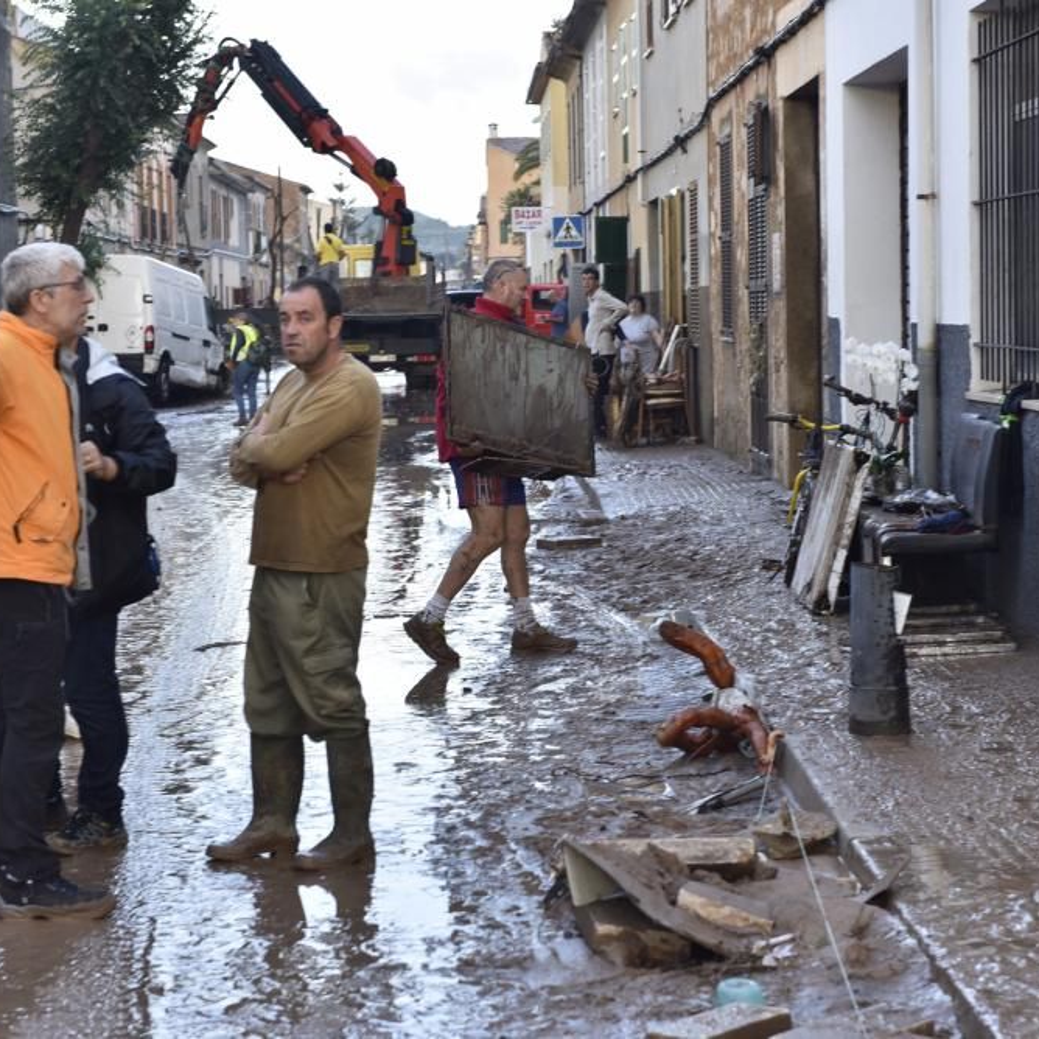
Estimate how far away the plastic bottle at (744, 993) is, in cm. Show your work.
Edge pixels: (714, 992), (766, 992)
Actual size ≈ 11.9 cm
Size in the image = 766 - 714 = 52 px
Focal length ≈ 2070 px
Depth = focal length × actual size / size in the image = 2070 × 11.9 / 52 = 473.7 cm
